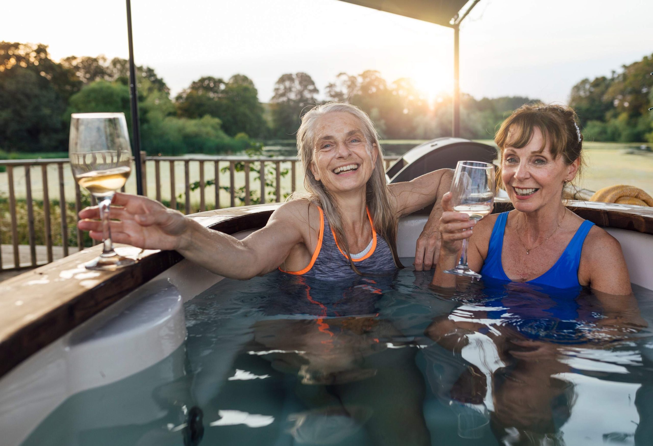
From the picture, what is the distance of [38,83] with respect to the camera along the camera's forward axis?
17.2m

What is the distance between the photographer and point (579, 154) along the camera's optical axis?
75.0 inches

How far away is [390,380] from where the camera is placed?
1.34 meters

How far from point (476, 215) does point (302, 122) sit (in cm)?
113

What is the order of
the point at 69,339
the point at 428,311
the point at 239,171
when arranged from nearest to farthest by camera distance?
the point at 69,339 < the point at 428,311 < the point at 239,171

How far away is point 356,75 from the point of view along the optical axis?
14391 millimetres

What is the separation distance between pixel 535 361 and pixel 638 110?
58.7ft

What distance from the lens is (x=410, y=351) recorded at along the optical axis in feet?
4.94

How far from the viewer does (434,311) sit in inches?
71.7

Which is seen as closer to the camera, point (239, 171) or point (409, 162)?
point (409, 162)

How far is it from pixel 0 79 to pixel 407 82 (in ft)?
46.6

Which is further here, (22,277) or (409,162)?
(409,162)

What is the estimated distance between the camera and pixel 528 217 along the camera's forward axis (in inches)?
81.7

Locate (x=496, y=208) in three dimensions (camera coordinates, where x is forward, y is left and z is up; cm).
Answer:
(260, -92, 8)

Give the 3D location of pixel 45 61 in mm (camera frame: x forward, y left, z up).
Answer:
(17281, 10086, 5804)

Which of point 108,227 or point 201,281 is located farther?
point 201,281

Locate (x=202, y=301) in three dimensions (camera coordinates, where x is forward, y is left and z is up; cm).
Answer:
(181, 46, -29)

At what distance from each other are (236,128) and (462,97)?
26.8 feet

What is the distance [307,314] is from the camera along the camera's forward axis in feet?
5.84

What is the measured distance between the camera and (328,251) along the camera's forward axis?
85.4 inches

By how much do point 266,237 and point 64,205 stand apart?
3.83 metres

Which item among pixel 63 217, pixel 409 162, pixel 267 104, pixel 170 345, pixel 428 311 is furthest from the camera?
pixel 267 104

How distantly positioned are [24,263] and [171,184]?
65.6 inches
